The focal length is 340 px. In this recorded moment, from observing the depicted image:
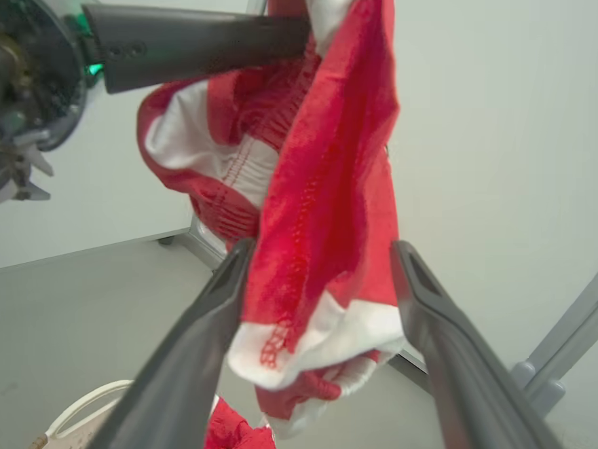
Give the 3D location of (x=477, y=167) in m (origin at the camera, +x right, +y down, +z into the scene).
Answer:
(0.376, -0.120, 0.684)

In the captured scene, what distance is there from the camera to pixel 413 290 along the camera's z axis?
0.087m

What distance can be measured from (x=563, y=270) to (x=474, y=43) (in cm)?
48.6

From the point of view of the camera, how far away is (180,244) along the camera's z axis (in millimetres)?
1077

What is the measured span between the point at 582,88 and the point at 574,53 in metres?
0.065

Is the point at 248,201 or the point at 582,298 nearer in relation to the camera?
the point at 248,201

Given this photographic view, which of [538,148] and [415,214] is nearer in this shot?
[538,148]

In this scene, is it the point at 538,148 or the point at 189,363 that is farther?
the point at 538,148

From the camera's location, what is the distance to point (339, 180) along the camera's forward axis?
0.384 feet

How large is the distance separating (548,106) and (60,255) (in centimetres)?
104.4

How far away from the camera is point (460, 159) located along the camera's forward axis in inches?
27.55

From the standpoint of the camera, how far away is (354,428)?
69.2 centimetres

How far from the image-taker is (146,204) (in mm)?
848

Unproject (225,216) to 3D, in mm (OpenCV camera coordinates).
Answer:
(-32, -3, 144)

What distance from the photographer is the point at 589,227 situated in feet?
1.961

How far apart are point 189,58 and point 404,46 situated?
0.726 m

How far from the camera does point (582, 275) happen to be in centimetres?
61.5

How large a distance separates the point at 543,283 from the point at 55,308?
103.6 cm

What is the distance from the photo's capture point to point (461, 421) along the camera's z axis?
0.060 m

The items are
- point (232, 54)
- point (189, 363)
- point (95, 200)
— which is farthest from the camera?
point (95, 200)

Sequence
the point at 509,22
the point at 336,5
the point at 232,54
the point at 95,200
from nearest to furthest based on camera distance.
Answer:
the point at 336,5 < the point at 232,54 < the point at 509,22 < the point at 95,200

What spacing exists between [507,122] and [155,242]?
988mm

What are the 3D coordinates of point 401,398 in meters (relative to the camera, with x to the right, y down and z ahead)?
(0.251, 0.427, 0.806)
